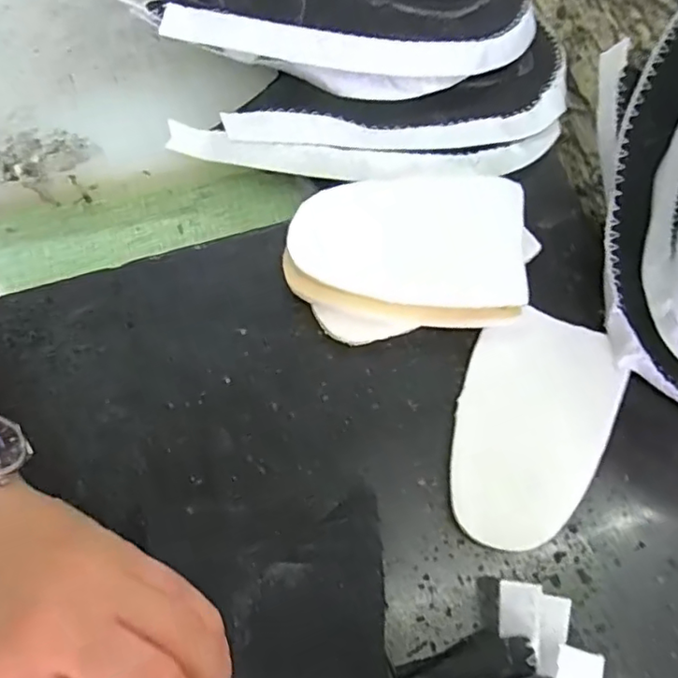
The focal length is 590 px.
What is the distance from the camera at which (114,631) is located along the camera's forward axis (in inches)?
7.12

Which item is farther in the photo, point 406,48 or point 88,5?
point 88,5

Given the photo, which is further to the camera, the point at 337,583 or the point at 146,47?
the point at 146,47

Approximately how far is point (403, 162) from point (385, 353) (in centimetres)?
9.8

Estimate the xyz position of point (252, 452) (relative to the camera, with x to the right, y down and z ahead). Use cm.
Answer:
(-3.9, 5.1, 26.6)

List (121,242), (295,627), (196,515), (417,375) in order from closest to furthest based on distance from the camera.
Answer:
1. (295,627)
2. (196,515)
3. (417,375)
4. (121,242)

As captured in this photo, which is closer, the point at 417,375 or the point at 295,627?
the point at 295,627

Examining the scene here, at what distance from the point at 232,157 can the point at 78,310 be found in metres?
0.111

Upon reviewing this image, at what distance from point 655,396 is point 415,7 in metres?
0.235

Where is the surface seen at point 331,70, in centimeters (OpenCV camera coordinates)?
(-0.4, -13.7, 30.4)

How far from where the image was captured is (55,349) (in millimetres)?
277

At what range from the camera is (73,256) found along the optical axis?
32.9 centimetres

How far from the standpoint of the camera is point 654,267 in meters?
0.251

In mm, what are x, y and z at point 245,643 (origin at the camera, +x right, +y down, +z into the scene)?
(-36, 117, 224)

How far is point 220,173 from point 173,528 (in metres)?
0.200

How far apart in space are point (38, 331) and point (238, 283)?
0.096 metres

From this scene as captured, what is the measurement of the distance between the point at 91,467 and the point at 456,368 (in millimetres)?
172

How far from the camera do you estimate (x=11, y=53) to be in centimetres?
34.1

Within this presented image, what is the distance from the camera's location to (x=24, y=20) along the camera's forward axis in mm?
349

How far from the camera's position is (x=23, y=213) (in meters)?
0.332

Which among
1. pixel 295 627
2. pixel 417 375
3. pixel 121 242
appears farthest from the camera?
pixel 121 242

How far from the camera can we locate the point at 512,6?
0.327 meters

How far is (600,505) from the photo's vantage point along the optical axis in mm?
260
